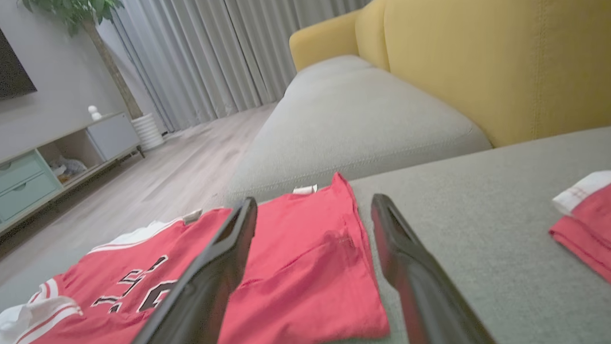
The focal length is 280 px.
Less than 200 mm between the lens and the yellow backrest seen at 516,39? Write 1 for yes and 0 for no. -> 0
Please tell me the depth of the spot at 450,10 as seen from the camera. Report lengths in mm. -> 623 mm.
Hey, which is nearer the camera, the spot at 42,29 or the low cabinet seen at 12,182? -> The low cabinet seen at 12,182.
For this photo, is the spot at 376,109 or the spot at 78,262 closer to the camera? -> The spot at 78,262.
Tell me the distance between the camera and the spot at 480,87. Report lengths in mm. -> 551 mm.
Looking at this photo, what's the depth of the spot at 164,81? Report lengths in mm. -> 3608 mm.
